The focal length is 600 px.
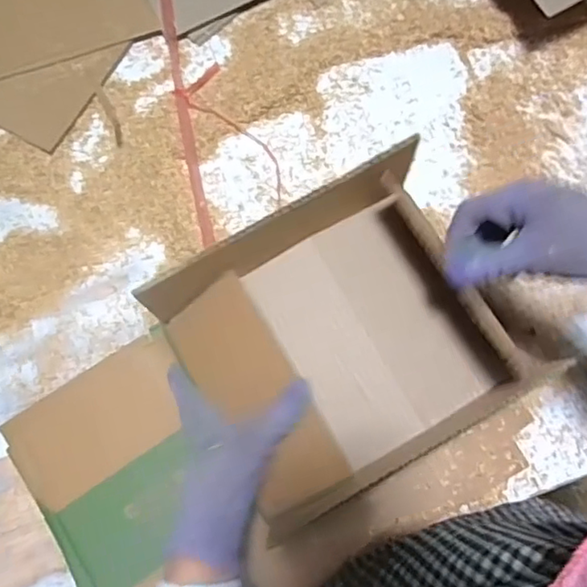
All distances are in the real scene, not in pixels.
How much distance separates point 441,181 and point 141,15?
1.409ft

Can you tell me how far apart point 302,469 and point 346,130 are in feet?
1.382

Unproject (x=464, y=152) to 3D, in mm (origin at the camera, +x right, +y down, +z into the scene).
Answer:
(202, -167, 704)

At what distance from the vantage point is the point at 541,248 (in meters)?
0.389

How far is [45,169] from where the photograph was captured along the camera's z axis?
71.5cm

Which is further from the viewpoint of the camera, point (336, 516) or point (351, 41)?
point (351, 41)

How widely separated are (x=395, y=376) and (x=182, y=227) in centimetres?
30.9

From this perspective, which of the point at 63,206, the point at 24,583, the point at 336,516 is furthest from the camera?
the point at 63,206

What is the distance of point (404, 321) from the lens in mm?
500

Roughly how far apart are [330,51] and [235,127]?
6.10 inches

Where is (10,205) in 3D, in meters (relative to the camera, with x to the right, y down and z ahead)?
(-0.336, -0.104, 0.707)

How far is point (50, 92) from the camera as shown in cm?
74.0

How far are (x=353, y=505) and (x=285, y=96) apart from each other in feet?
1.523

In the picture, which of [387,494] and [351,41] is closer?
[387,494]

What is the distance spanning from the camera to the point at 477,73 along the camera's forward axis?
724 mm

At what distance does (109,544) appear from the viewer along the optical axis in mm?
551

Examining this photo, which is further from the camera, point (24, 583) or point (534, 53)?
point (534, 53)

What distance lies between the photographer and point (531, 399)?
63.4cm

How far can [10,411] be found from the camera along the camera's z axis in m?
0.648

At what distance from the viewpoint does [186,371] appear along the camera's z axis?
0.498 meters

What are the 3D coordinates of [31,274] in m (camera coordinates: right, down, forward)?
(-0.298, -0.021, 0.679)

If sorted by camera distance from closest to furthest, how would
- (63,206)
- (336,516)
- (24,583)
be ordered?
(336,516) < (24,583) < (63,206)

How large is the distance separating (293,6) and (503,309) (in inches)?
18.01
